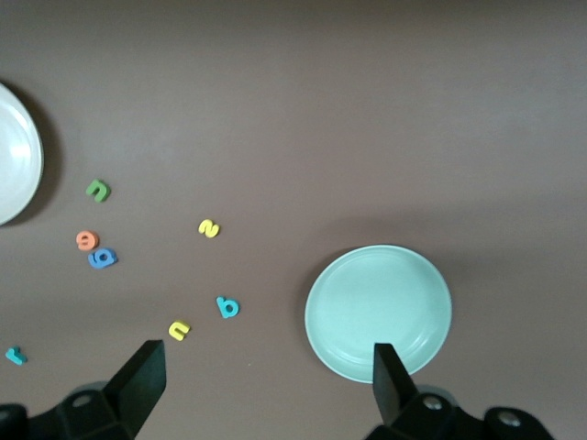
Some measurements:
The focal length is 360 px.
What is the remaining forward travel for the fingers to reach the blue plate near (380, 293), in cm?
About 32.3 cm
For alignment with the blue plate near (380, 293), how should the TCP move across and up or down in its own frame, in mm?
Right by 132 mm / down by 79 mm
